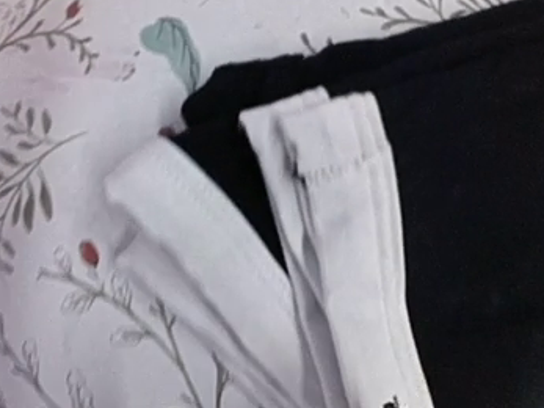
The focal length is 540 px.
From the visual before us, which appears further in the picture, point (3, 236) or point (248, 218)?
point (3, 236)

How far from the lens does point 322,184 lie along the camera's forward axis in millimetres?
110

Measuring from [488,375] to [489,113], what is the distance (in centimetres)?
6.5

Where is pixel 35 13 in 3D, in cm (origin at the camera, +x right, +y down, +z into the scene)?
(-7.7, -6.0, 15.4)

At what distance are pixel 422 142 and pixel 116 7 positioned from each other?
0.321ft

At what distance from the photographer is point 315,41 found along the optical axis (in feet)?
0.46

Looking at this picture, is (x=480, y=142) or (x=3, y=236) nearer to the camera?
(x=480, y=142)

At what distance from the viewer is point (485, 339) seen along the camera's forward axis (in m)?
0.12

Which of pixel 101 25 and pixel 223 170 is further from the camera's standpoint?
pixel 101 25

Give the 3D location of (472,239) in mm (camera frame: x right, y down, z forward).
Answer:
(48, 9, 121)

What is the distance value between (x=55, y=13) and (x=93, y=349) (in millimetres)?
103

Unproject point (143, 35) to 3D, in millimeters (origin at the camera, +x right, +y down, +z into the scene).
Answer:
(-38, -49, 148)

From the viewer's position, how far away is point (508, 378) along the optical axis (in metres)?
0.12

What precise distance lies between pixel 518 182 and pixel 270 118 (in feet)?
0.20

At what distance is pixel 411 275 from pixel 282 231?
33mm

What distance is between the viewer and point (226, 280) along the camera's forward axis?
0.12 metres

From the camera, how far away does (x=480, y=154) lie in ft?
0.40

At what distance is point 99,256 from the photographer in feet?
0.47

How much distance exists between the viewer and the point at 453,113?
0.12 m

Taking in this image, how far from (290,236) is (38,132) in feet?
0.28

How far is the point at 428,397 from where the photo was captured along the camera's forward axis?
0.12 m
